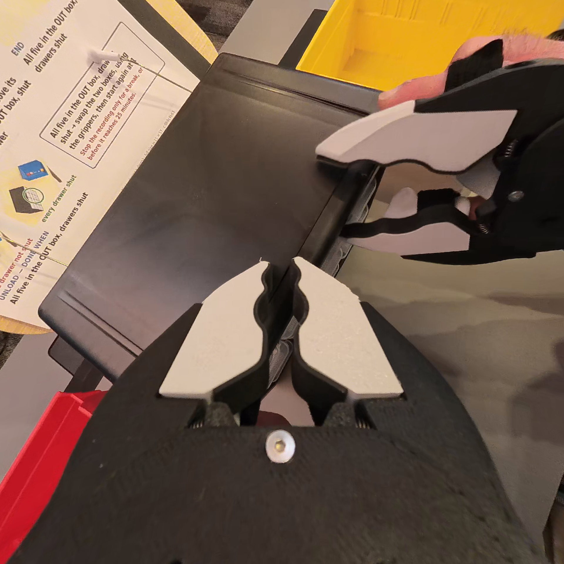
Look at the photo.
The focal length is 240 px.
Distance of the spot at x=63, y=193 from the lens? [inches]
~8 in
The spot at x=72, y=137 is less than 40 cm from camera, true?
Yes
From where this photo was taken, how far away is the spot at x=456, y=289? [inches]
~13 in
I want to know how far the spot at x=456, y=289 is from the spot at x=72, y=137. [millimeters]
~457 mm
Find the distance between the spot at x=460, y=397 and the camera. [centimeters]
~30 cm
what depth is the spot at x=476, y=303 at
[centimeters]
~32 cm
